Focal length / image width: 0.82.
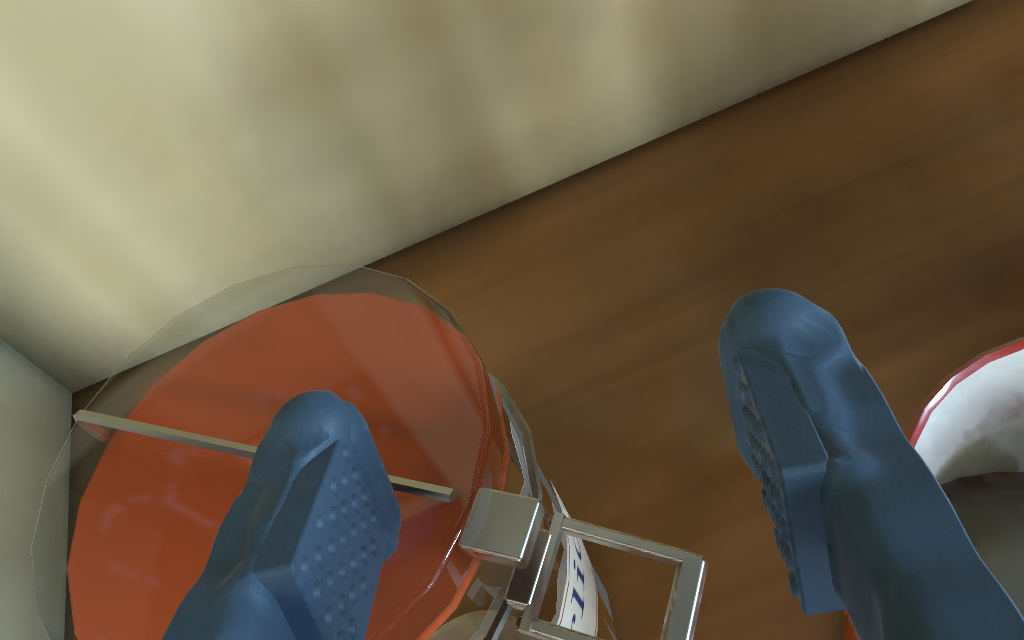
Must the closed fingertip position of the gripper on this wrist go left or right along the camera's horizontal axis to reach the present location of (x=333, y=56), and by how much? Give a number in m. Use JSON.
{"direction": "left", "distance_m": 0.071}

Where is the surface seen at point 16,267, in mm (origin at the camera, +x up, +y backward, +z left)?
(21, -336, 196)

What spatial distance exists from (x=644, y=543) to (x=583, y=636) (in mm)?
22

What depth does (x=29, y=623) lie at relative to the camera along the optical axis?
30.5 centimetres

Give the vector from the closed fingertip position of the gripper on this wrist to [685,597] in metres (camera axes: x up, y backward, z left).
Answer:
(-0.036, -0.027, -0.027)

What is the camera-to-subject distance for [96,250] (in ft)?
1.12

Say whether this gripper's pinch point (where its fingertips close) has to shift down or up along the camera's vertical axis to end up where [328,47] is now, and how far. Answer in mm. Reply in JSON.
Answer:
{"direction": "up", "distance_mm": 116}

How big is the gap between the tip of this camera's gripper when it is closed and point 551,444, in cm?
18.1

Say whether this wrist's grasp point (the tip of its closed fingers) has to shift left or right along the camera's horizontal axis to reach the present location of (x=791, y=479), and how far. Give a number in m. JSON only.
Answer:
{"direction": "right", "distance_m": 0.024}

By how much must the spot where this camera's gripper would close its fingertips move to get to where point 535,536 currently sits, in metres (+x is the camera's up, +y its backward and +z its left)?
(-0.021, -0.016, 0.002)

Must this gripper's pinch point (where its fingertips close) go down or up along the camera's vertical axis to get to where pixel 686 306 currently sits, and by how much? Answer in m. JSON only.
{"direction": "up", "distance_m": 0.022}

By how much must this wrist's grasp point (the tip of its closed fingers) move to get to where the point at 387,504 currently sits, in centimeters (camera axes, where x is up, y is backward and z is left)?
(-1.3, -0.1, 2.6)

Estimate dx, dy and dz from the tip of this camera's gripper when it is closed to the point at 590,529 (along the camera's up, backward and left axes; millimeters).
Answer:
(-25, -36, -10)

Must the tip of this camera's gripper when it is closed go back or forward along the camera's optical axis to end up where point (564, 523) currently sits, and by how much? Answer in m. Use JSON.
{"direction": "forward", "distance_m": 0.037}

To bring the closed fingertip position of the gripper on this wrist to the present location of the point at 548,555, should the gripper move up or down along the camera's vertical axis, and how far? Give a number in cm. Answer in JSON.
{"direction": "down", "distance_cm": 3.0}

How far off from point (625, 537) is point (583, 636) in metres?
0.02

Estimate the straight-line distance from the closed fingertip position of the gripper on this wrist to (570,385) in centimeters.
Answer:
19.2

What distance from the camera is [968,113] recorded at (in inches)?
13.84

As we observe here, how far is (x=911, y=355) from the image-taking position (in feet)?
0.97

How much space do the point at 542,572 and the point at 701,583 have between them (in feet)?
0.10
